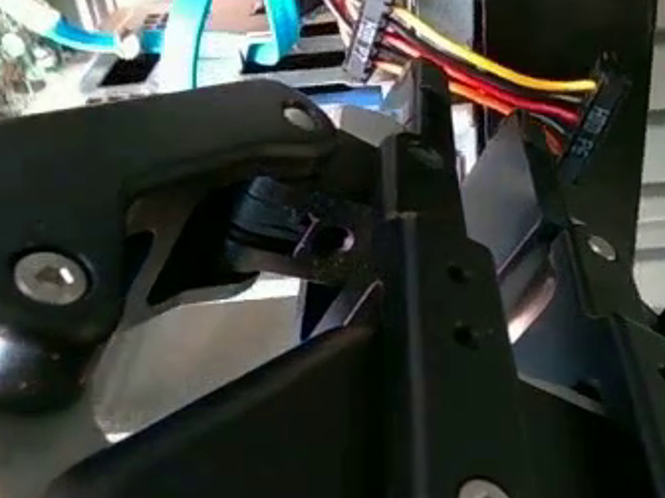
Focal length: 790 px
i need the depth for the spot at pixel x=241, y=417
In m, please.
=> Close to 0.073 m.
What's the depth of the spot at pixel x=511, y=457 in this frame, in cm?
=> The spot at pixel x=511, y=457 sits about 7.3 cm away.
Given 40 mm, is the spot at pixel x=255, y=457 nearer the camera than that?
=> no
